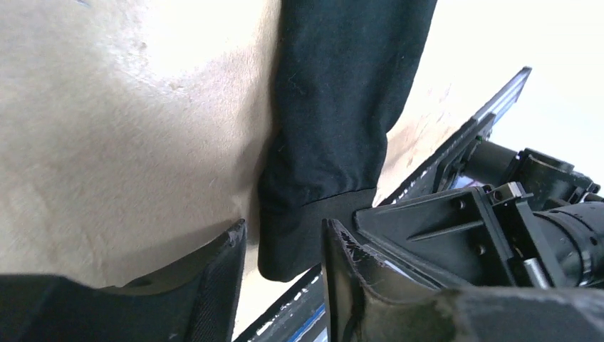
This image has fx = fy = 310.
* **the fabric located at column 353, row 40 left/right of gripper:** Right.
* **the fabric located at column 353, row 40 forward separation from the jaw tips along the gripper's pointing direction:** 56 mm.
